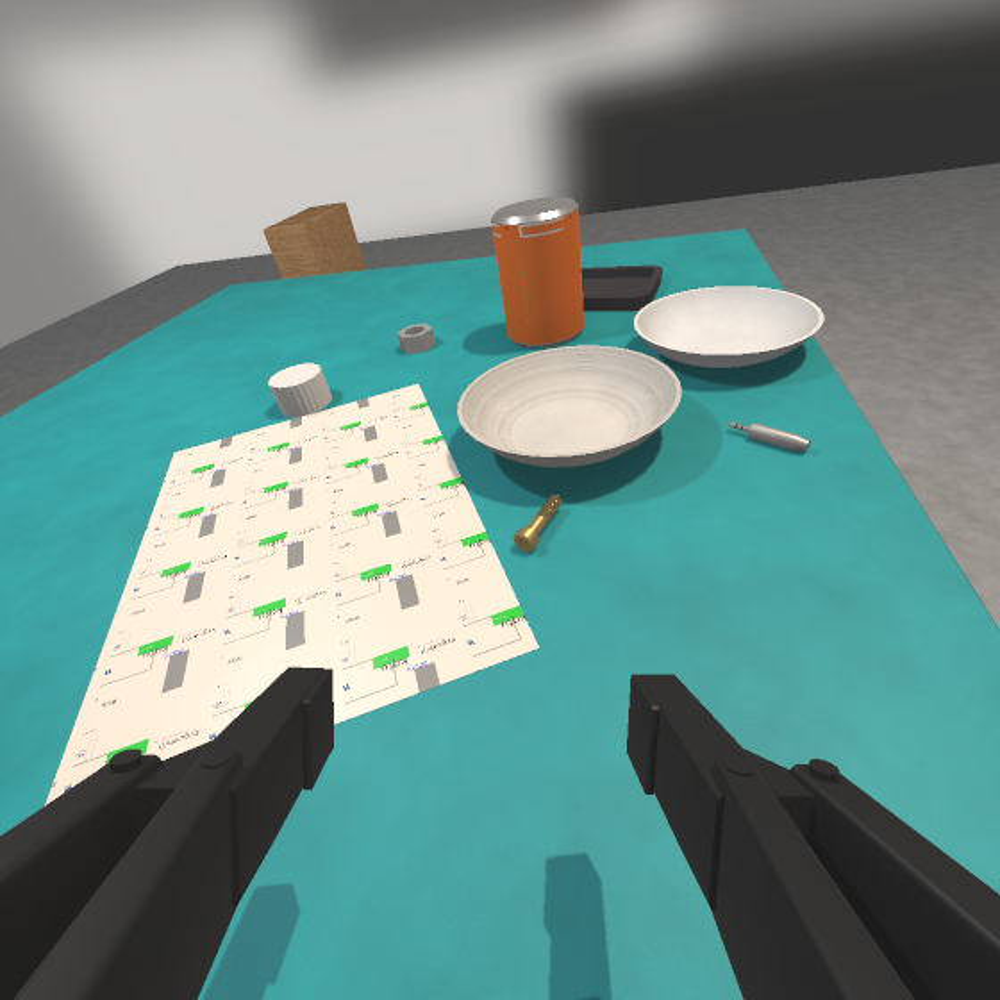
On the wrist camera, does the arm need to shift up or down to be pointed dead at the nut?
Up, in the camera frame.
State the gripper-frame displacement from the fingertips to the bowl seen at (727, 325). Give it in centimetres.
To get to the bowl seen at (727, 325): 20.8 centimeters to the right, 17.0 centimeters up and 32.5 centimeters forward.
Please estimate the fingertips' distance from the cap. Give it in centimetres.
Around 36.7 centimeters to the cap.
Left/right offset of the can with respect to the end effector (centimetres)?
Probably 4.5 centimeters to the right.
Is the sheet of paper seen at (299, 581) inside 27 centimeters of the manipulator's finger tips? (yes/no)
Yes
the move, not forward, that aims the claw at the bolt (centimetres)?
2.8 centimeters to the right and 2.4 centimeters up, then it's aligned.
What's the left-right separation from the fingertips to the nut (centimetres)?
About 6.9 centimeters to the left.
